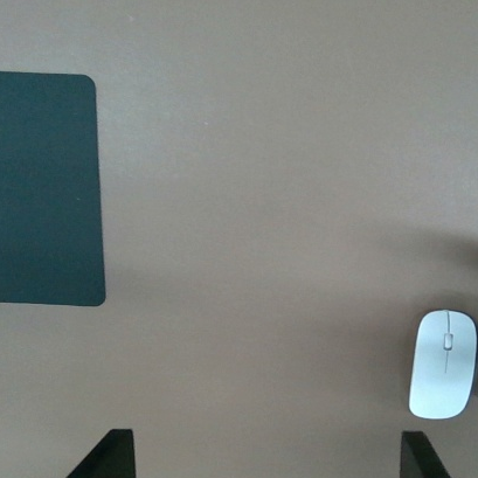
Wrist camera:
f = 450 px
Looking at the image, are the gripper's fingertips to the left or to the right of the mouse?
left
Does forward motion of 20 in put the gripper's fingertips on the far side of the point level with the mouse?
yes
